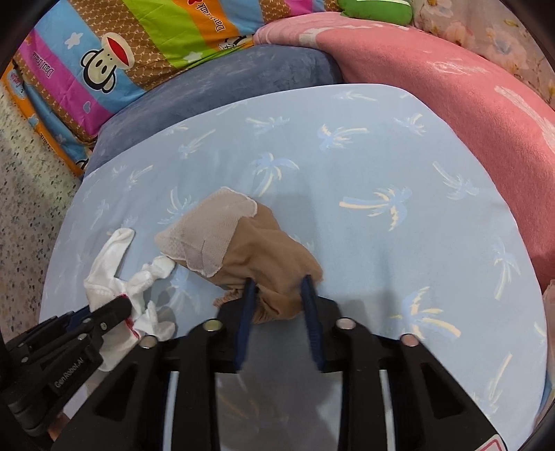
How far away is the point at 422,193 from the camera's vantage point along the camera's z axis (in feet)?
0.460

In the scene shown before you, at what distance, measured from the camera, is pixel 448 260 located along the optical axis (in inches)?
4.40

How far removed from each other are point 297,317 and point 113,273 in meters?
0.174

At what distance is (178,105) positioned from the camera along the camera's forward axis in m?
0.371

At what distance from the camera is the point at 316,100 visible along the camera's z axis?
23.2cm

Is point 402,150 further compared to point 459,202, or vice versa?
point 402,150

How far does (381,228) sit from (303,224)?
0.178 ft

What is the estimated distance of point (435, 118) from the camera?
0.611 ft

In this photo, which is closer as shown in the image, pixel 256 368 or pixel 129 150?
pixel 256 368

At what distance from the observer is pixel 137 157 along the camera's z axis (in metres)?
0.265

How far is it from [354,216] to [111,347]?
0.213 m

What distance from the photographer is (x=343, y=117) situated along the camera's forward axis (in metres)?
0.203

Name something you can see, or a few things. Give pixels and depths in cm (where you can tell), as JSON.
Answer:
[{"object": "striped cartoon pillow", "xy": [121, 52]}, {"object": "socks", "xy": [114, 257], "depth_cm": 16.5}, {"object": "grey-blue cushion", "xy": [225, 86], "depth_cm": 38.8}, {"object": "tan stocking", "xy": [249, 242], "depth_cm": 11.6}, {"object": "pink blanket", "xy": [451, 90]}]

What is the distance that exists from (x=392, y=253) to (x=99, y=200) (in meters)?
0.379

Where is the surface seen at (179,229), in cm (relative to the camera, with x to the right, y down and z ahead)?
(-6.5, -0.3, 13.2)

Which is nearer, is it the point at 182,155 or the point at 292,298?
the point at 292,298

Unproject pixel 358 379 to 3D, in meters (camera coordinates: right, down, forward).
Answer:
(0.024, 0.043, 0.050)

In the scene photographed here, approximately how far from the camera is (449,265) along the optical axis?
110 mm
